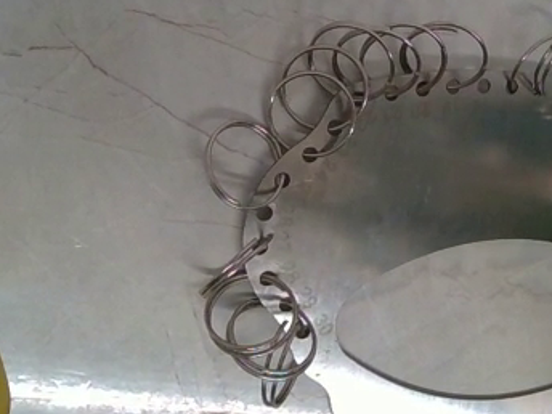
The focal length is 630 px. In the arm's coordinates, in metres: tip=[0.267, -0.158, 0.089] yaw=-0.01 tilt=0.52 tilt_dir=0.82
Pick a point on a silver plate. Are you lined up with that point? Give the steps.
Silver plate: at (438, 170)
Spot straight below the gripper: (196, 254)
Error right in the image: about 0.070 m
Error up in the image: about 0.018 m
Image right, in the arm's axes = (cos(yaw), sin(yaw)) = (cos(-0.01), sin(-0.01)) = (1.000, -0.010)
Image up, in the arm's axes = (-sin(yaw), cos(yaw)) = (0.010, 1.000)
Move = error right * image right + error up * image up = 0.070 * (1.000, -0.010) + 0.018 * (0.010, 1.000) = (0.070, 0.017) m
Goal = tip + move = (0.267, -0.158) + (0.070, 0.017) = (0.337, -0.141) m
Length of the move = sqrt(0.070^2 + 0.017^2) = 0.072 m
Lined up (within 0.02 m)? 0.072 >= 0.02, so no
